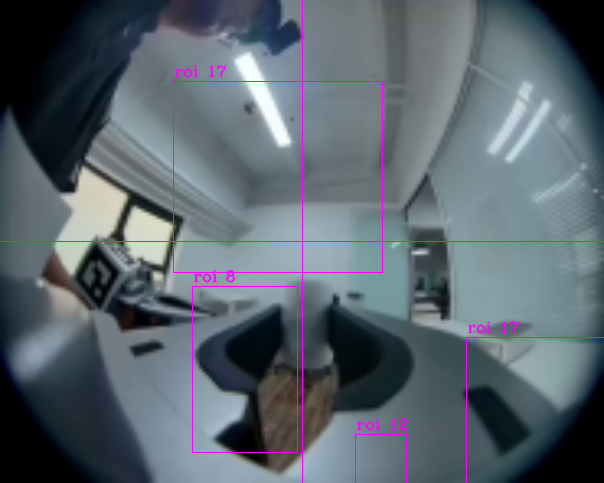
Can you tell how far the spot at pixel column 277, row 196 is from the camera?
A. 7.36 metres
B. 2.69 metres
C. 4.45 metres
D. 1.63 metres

B

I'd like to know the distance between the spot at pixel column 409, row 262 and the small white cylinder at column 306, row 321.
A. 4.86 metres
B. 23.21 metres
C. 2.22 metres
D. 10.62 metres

C

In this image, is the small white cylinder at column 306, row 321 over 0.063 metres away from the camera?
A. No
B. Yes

B

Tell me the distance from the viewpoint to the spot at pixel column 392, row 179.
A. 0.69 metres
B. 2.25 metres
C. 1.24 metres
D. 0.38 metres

B

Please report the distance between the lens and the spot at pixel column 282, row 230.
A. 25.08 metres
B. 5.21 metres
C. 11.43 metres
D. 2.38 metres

D

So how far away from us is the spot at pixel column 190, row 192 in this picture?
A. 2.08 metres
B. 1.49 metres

B

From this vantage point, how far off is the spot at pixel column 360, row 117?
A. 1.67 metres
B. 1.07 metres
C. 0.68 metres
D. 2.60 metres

A

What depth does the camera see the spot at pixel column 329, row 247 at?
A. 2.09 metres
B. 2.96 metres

A

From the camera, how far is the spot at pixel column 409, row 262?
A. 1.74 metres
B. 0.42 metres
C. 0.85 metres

A

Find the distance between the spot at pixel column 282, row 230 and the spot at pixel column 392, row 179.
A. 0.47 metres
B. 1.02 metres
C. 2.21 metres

C

